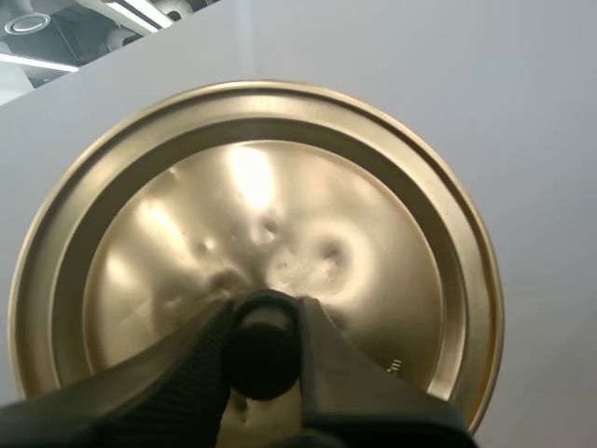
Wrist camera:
From where the camera stands, is the gold lid located at (280, 187) or point (46, 419) closer?
point (46, 419)
Checking: how far is point (374, 279) from my camera right now?
145 mm
What distance separates point (227, 337) from the camera?
112 mm
how much further back is point (34, 250) compared to point (207, 341)
39 mm
Distance between the gold lid located at (280, 187) and point (488, 357) please
106 mm
Is point (207, 383) or is point (488, 357) the farther one from the camera?
point (488, 357)
So how far is point (34, 250) from point (207, 383)?
92 mm
